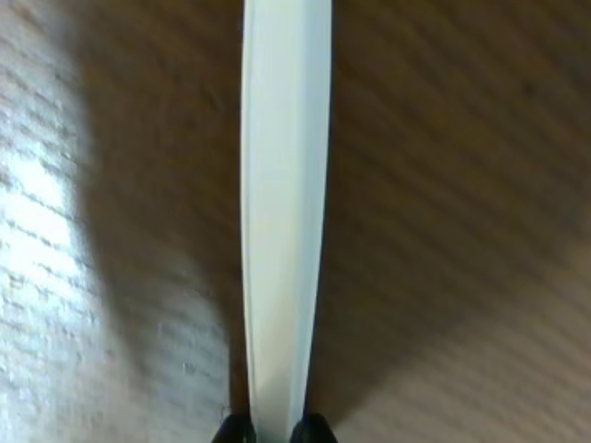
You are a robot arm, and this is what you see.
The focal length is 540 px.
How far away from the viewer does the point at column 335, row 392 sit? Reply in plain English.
The camera is separated from the point at column 335, row 392 by 9.7 cm.
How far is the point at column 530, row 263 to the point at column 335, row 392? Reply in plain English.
In the real scene, the point at column 530, row 263 and the point at column 335, row 392 are separated by 4.0 cm, point to point.
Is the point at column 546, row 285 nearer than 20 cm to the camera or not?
Yep.
